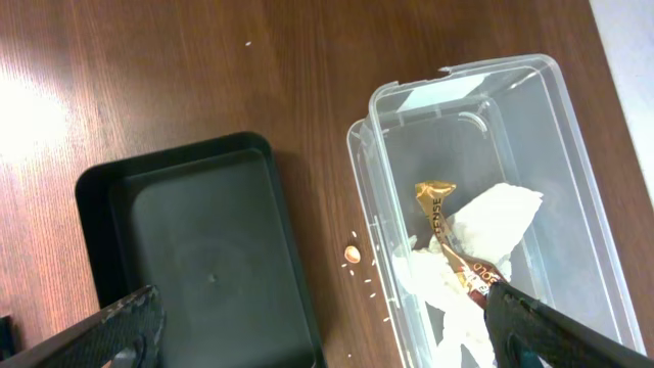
How far does the black tray at (182, 208) sit from the gripper fingertips?
=> Approx. 0.300 meters.
